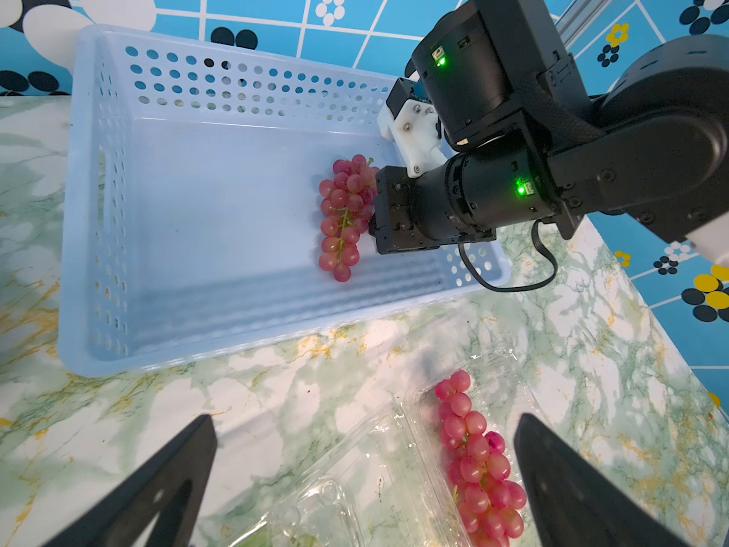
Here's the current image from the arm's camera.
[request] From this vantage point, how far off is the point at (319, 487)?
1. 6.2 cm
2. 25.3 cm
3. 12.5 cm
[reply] 2
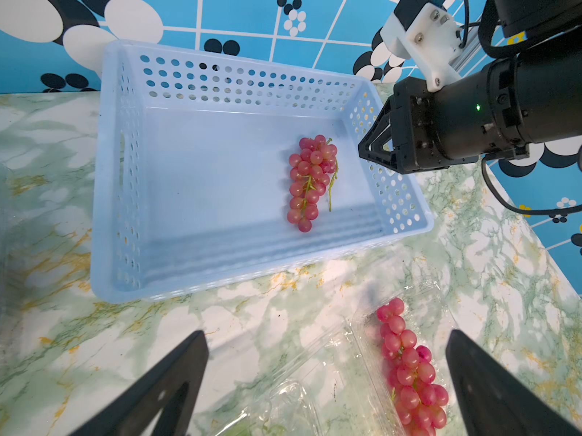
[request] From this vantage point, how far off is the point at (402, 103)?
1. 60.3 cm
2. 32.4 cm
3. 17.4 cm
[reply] 3
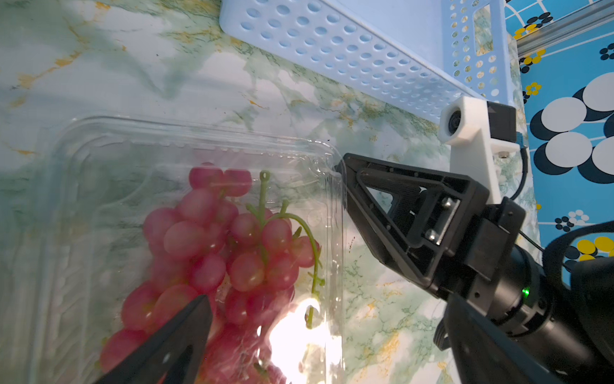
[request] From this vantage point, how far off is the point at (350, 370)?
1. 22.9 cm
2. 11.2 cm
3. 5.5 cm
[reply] 1
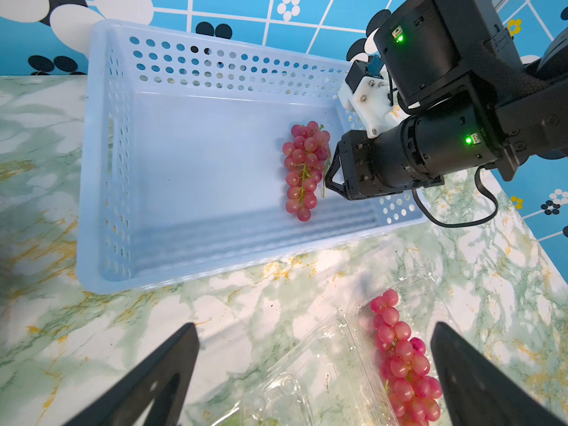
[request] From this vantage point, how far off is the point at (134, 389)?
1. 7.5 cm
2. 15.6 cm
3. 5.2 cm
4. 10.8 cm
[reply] 1
